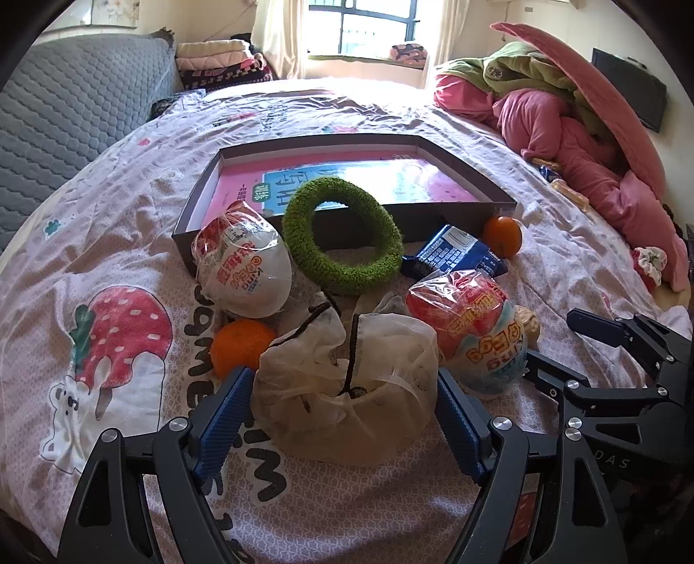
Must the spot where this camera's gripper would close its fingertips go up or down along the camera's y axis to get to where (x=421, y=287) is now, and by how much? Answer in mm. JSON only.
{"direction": "up", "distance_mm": 40}

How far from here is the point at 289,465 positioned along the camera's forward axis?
0.104 metres

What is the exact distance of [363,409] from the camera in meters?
0.097

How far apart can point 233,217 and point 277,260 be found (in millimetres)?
40

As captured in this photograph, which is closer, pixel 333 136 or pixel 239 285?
pixel 239 285

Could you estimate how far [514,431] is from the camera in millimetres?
63

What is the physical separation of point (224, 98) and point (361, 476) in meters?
1.089

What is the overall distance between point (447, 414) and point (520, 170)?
499mm

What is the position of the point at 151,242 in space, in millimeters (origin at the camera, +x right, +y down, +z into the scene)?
(-189, -55, 211)

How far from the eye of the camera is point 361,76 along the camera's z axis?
2106 mm

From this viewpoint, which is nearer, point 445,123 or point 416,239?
point 416,239

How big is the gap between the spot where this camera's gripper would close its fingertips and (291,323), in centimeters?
4.5

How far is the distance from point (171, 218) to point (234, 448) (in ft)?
0.785

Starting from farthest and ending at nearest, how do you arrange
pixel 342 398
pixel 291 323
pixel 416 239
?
pixel 416 239 > pixel 291 323 > pixel 342 398

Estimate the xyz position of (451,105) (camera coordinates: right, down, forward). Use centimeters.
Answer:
(40.1, -70.7, 74.0)

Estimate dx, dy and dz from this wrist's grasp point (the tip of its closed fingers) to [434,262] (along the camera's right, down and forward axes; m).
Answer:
(0.060, -0.058, 0.036)

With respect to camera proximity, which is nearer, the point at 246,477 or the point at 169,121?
the point at 246,477

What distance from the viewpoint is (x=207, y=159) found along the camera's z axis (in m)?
0.333

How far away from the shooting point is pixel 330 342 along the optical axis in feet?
0.332

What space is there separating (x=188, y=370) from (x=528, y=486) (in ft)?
0.677

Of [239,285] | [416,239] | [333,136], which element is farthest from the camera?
[333,136]

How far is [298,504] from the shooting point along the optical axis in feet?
0.302

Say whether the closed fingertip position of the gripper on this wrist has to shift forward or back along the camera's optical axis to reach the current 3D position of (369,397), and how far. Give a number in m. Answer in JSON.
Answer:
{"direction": "back", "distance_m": 0.034}

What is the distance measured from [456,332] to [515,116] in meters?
0.782

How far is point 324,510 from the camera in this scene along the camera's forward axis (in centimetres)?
9.1

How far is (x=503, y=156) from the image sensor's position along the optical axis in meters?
0.411

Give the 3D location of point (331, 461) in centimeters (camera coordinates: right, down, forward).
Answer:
(-0.5, 7.4, 10.5)
